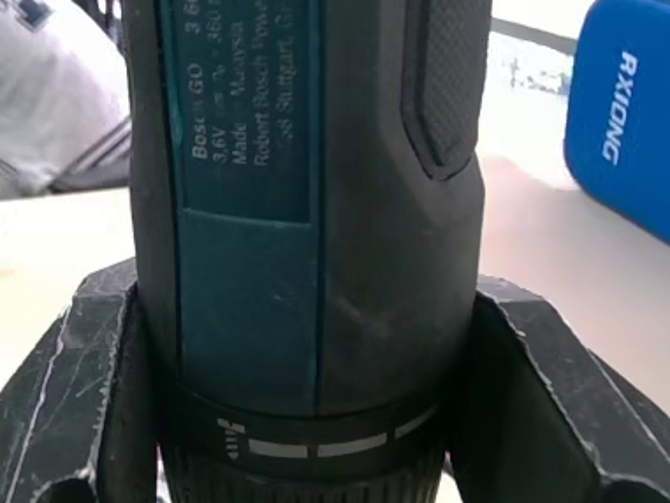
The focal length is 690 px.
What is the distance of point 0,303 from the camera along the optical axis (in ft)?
1.646

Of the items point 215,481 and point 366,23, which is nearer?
point 366,23

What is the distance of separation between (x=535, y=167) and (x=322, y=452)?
0.738 meters

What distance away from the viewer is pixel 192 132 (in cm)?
6.0

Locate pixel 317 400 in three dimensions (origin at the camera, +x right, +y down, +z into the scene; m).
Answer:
(-0.002, 0.015, 0.069)

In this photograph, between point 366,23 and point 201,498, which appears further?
point 201,498

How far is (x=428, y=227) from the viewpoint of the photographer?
65 mm

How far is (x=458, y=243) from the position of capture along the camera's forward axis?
0.069 m

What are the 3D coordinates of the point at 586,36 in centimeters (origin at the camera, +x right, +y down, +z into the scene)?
(23.2, -20.1, 65.9)

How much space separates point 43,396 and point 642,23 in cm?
64.5

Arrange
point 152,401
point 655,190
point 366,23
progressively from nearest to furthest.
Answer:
1. point 366,23
2. point 152,401
3. point 655,190

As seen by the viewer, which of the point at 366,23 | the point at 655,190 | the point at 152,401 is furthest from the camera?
the point at 655,190

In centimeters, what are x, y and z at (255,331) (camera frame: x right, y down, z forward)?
(-0.8, 0.8, 6.6)

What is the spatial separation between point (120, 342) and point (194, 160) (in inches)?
0.79

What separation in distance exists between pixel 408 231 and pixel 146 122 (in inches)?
1.03

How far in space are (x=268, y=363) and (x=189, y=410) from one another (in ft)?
0.042

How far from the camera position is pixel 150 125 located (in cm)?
6.2

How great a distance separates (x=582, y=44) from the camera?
26.10 inches

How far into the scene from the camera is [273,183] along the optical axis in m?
0.060

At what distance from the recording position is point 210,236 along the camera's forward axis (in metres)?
0.063

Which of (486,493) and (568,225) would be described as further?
(568,225)

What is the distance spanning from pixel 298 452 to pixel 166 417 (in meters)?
0.016

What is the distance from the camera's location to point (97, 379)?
62 mm
